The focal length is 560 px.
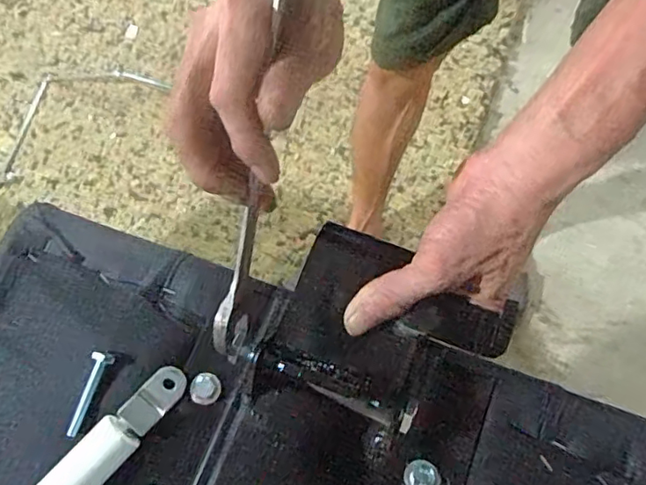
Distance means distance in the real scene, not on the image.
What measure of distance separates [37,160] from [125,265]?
3.050 ft

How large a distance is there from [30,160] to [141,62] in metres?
0.31

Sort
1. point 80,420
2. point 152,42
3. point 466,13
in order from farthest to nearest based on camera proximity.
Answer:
1. point 152,42
2. point 466,13
3. point 80,420

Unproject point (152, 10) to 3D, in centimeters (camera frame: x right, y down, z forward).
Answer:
(-38.6, -52.5, 130.5)

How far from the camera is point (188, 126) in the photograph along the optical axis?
0.899ft

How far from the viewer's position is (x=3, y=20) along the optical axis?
1322 millimetres

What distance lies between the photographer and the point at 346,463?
31.5 centimetres

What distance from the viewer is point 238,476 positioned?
315 mm

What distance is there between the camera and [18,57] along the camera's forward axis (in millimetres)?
1281

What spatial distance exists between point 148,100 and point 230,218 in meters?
0.34

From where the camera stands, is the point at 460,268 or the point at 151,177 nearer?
the point at 460,268

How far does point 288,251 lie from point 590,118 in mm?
814

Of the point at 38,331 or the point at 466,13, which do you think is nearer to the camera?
the point at 38,331

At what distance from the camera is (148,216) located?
3.620 ft

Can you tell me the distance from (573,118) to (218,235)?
864 mm

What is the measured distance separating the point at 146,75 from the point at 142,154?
19.2cm

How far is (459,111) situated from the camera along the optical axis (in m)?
1.16

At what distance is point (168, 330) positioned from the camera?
35.8cm

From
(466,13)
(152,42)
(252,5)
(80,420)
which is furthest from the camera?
(152,42)

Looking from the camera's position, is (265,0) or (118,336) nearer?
(265,0)

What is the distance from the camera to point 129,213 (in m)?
1.11

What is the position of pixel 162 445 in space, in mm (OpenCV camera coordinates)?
(-95, 120, 328)

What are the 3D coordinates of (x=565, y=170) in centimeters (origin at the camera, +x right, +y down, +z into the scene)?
(11.8, -3.5, 27.6)
